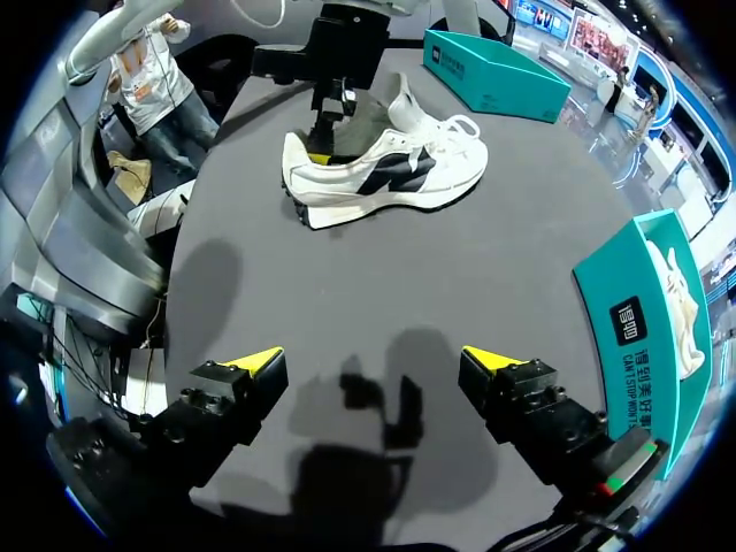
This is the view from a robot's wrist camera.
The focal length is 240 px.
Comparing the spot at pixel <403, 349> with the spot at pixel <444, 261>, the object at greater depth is the spot at pixel <444, 261>.
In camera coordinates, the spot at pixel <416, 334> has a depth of 25.3 cm.
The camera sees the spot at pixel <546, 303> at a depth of 25.8 cm.
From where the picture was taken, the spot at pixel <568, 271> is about 27.6 cm away.
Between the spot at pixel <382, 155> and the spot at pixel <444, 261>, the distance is 14.4 cm.
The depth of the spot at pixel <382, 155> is 23.8 cm.
